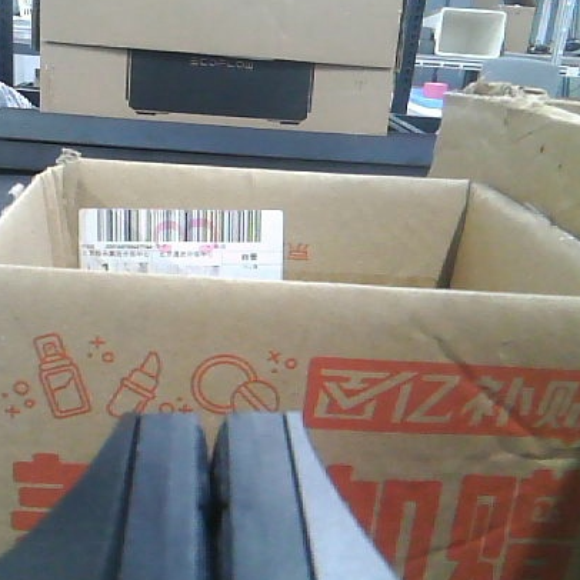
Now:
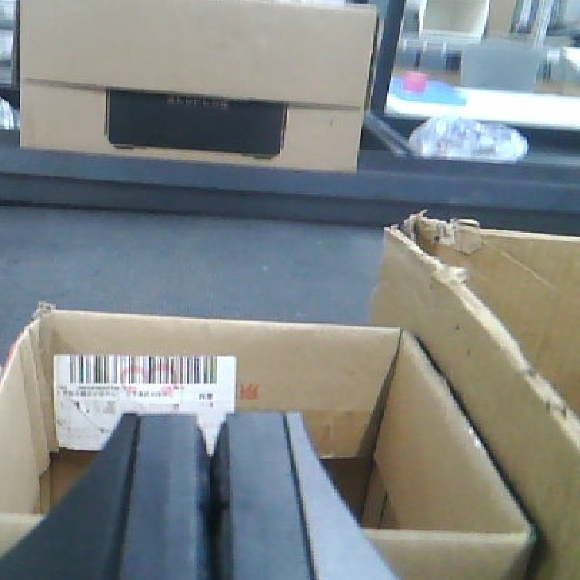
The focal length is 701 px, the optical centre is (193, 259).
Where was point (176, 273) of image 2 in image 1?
hidden
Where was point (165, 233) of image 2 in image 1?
hidden
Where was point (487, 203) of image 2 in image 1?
hidden
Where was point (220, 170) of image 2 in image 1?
[246, 135]
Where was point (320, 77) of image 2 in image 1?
[348, 36]
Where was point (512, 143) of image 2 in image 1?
hidden
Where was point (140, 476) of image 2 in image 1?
on the gripper
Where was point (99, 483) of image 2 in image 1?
on the gripper
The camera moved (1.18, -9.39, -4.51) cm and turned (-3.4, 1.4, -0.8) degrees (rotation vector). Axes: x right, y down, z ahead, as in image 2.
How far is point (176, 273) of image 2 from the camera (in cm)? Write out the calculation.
Same point in image 1: hidden, so can't triangulate
Depth by eye ≈ 79.5 cm
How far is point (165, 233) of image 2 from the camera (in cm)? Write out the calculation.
Same point in image 1: hidden, so can't triangulate
Depth by eye ≈ 89.9 cm
